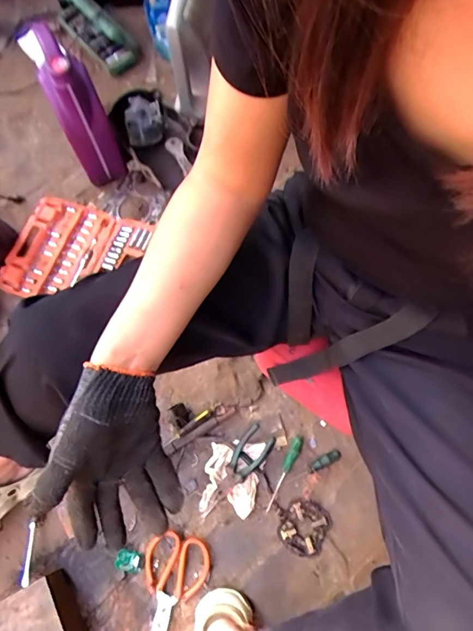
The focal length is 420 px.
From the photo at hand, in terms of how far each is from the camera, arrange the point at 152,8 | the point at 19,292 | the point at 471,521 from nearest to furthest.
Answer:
the point at 471,521 → the point at 19,292 → the point at 152,8

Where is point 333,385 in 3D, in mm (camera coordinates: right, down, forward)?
(143, 103, 619)

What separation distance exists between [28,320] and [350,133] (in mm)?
341

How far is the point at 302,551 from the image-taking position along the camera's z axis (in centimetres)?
72.6

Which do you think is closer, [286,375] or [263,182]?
[263,182]

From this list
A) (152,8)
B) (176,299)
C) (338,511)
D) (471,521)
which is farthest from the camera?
(152,8)

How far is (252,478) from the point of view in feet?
2.52

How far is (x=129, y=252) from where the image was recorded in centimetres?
92.7

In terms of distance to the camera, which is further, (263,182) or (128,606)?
(128,606)

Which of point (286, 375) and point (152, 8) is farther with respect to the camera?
point (152, 8)

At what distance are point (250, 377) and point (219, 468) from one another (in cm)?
18.1

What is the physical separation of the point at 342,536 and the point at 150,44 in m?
1.33

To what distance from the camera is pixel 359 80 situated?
0.22 m

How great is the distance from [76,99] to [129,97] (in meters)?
0.18

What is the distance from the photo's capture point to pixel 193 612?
70.3 cm

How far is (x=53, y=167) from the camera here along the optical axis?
103.6 cm

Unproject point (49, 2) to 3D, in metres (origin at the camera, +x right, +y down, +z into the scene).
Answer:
(-0.545, -0.914, 1.224)

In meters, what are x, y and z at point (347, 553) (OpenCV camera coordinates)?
(0.194, 0.417, 0.735)

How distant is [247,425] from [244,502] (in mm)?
137

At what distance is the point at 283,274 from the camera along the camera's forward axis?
1.758 feet

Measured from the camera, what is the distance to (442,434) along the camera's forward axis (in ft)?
1.55

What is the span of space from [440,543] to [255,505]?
389mm

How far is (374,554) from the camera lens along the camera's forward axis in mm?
736
